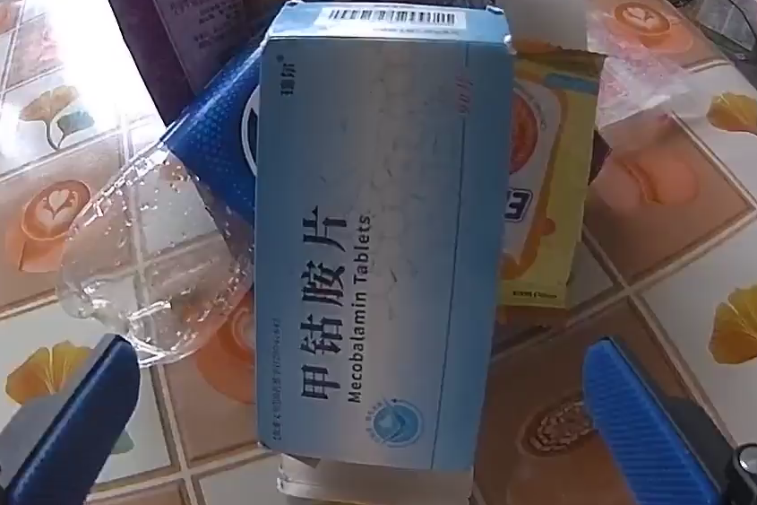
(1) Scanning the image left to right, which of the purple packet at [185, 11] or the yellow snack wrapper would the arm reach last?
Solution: the yellow snack wrapper
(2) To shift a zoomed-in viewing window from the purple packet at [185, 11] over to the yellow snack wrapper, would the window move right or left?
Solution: right
